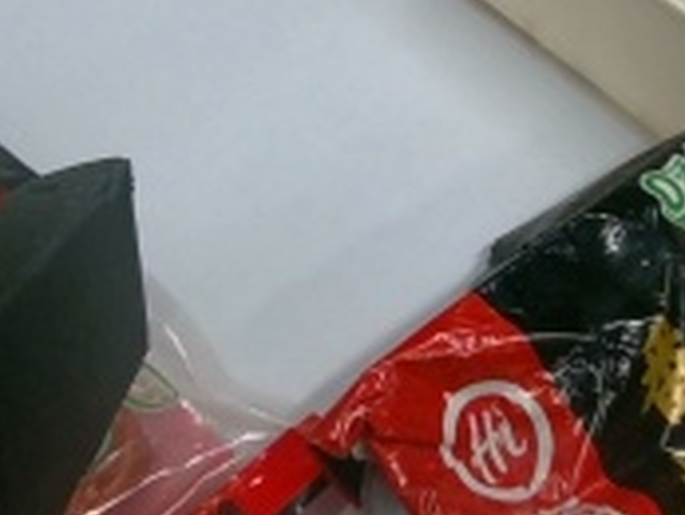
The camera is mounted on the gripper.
pixel column 643, row 382 camera distance (centimetres):
19.6
nearer item, pixel column 97, row 243 vs pixel column 580, row 207:
pixel column 97, row 243
estimated depth of pixel column 378, row 259 (centimetres):
23.7
measured distance pixel column 378, row 259 to pixel column 97, row 243 (centimetres):
15.0
d(pixel column 227, row 235, pixel column 615, row 49) (centimetres):
13.4
